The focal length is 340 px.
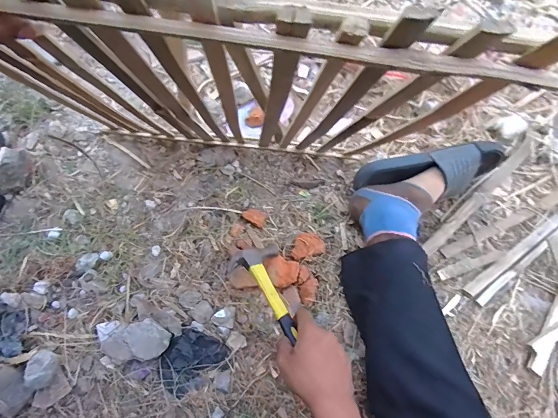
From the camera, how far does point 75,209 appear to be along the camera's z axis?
0.593m

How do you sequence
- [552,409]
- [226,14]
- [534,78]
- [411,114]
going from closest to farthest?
[226,14]
[534,78]
[552,409]
[411,114]

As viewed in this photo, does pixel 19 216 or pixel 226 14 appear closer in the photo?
pixel 226 14

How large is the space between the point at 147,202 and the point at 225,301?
24.2 centimetres

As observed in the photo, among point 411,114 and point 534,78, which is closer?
point 534,78

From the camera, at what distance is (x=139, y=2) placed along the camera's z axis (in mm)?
216

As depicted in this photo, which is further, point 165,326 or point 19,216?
point 19,216

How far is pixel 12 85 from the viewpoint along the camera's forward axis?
27.27 inches

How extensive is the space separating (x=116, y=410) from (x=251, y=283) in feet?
0.930

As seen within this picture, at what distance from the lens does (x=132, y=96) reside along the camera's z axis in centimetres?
74.6

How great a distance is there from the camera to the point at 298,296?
562 mm

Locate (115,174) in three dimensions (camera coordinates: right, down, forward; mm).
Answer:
(-319, -64, 643)

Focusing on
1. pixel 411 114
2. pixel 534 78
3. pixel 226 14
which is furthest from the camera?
pixel 411 114

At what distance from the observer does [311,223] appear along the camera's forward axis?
2.089 ft

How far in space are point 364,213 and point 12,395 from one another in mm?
627

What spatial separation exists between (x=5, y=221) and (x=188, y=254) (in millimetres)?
339

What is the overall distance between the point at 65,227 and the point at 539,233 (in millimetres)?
866

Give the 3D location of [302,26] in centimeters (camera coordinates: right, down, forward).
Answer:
(1.3, -11.1, 22.2)

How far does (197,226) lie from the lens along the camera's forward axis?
606mm

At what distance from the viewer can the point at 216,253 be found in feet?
1.911

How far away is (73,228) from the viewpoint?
0.578 metres

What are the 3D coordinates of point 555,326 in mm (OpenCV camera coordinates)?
(437, 190, 557)

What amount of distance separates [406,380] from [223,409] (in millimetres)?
257
